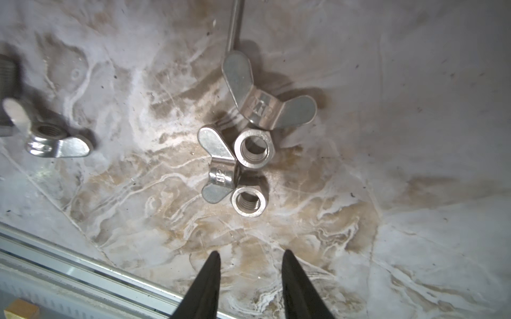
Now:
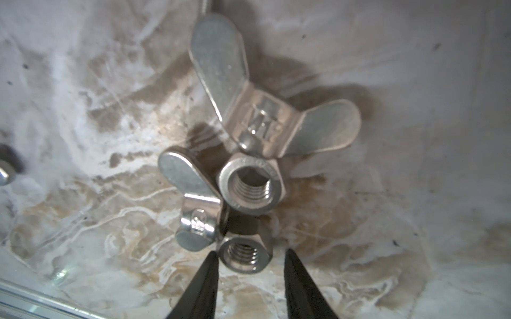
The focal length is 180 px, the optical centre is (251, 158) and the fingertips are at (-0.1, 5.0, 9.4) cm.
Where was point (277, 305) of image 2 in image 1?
[273, 254]
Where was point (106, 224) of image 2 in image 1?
[149, 188]
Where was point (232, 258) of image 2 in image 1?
[241, 206]
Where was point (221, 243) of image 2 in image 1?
[234, 193]
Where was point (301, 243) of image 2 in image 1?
[289, 197]
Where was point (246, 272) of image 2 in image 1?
[250, 218]
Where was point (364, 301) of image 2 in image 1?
[337, 246]
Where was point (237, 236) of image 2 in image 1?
[244, 186]
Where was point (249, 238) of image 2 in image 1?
[253, 187]
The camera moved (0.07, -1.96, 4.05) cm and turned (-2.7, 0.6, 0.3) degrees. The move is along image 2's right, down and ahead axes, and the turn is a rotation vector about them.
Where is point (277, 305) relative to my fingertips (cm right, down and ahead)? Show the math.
Same point in image 1: (273, 254)
Lens distortion: small
With the camera's turn undone = (273, 254) rotated by (2.7, -0.6, -0.3) degrees = (271, 243)
Parallax in y = 243 − 305 = -62 px
Pixels from centre = 243 − 158 = 85 px
Depth = (focal length × move down − pixels from centre × move ahead) / parallax = (180 × (-1.96) − 85 × 4.05) / (-62) = (-352.8 − 344.25) / (-62) = -697.05 / (-62) = 11.2 cm
Right of the camera ≈ 1.6 cm
Down from the camera ≈ 8.6 cm
From the fingertips = (right, down, depth) − fingertips = (1.6, 8.6, 11.2) − (-0.1, 5.0, 9.4) = (1.7, 3.6, 1.8) cm
Would closing now pinch that exact spot? no
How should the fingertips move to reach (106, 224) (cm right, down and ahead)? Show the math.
Same point in image 1: (149, 188)
Lens distortion: small
With the camera's turn undone = (149, 188) rotated by (2.7, -0.6, -0.3) degrees = (147, 180)
Parallax in y = 180 − 224 = -44 px
Pixels from centre = 180 − 158 = 22 px
Depth = (focal length × move down − pixels from centre × move ahead) / parallax = (180 × (-1.96) − 22 × 4.05) / (-44) = (-352.8 − 89.1) / (-44) = -441.9 / (-44) = 10.0 cm
Right of the camera ≈ -8.1 cm
Down from the camera ≈ 3.5 cm
From the fingertips = (right, down, depth) − fingertips = (-8.1, 3.5, 10.0) − (-0.1, 5.0, 9.4) = (-8.0, -1.5, 0.6) cm
Would closing now pinch that exact spot? no
